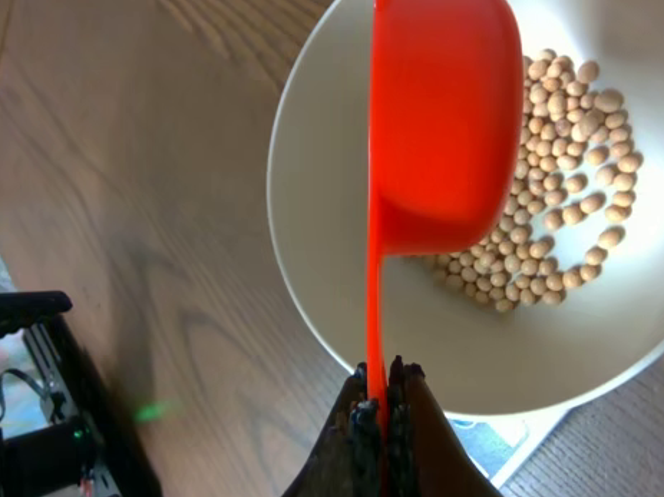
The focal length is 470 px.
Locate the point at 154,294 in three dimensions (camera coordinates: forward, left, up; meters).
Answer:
(0.459, 0.168, -0.044)

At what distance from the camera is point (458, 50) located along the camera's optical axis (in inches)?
3.52

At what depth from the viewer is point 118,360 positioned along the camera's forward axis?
0.506 meters

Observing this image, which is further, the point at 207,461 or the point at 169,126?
the point at 169,126

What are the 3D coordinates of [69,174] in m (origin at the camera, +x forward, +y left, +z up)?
(0.575, 0.309, 0.089)

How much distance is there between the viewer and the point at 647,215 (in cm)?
16.3

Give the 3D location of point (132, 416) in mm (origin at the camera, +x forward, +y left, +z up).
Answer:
(489, 200, -170)

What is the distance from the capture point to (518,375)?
0.160m

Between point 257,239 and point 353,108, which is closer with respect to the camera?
point 353,108

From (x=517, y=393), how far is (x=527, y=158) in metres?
0.097

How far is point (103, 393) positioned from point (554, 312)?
49.9cm

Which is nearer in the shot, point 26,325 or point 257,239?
point 26,325

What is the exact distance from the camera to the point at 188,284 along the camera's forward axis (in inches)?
16.64

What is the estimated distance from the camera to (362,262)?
218 mm

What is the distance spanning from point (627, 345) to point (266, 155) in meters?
0.282

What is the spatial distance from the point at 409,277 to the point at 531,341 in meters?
0.064

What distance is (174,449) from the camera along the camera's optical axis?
1.451 feet

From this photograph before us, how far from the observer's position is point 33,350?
1.931ft

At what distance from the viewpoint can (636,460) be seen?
202mm

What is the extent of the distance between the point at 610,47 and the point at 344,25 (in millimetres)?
102

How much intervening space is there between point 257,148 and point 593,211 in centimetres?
25.4

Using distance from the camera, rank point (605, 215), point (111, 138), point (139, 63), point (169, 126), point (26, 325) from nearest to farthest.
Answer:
point (605, 215), point (26, 325), point (169, 126), point (139, 63), point (111, 138)

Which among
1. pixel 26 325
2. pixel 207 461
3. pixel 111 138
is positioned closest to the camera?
pixel 26 325
